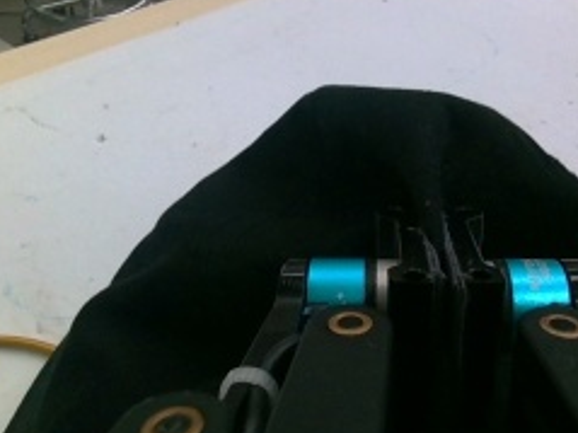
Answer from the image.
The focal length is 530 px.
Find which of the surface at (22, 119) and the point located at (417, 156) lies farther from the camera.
That would be the surface at (22, 119).
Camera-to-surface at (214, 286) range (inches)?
About 5.6 in from the camera.
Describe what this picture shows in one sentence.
A black robotic gripper with bright blue cylindrical parts is positioned over a dark piece of fabric lying on a white tabletop.
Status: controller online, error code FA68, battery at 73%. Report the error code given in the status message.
The error code is FA68.
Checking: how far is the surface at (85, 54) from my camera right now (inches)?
The camera is 16.8 in from the surface at (85, 54).
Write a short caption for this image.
Robot gripper over black cloth
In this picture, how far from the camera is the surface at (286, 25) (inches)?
It's 18.1 in away.
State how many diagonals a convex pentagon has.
A convex pentagon has five diagonals.
